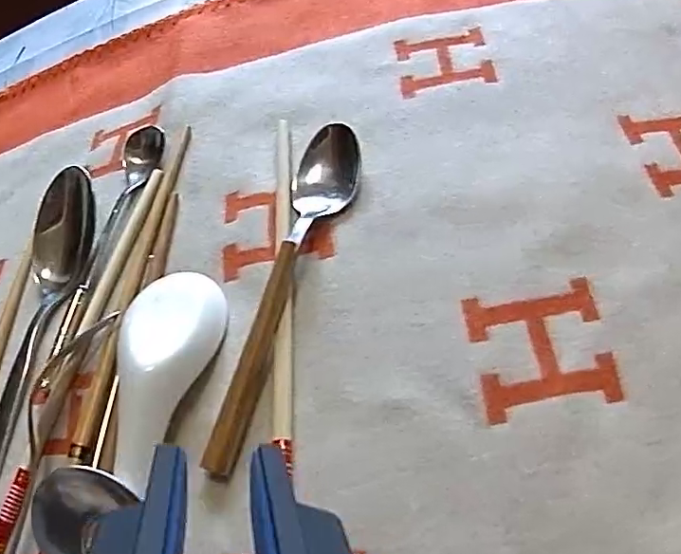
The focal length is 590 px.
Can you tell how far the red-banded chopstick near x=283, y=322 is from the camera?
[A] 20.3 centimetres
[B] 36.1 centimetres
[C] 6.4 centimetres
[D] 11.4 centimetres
A
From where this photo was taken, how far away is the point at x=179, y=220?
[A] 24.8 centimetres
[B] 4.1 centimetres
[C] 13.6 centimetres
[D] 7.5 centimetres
A
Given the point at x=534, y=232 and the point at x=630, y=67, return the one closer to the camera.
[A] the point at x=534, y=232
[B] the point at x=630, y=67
A
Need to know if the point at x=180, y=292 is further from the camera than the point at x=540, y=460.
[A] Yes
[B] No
A
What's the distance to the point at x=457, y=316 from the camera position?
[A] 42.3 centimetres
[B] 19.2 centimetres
B
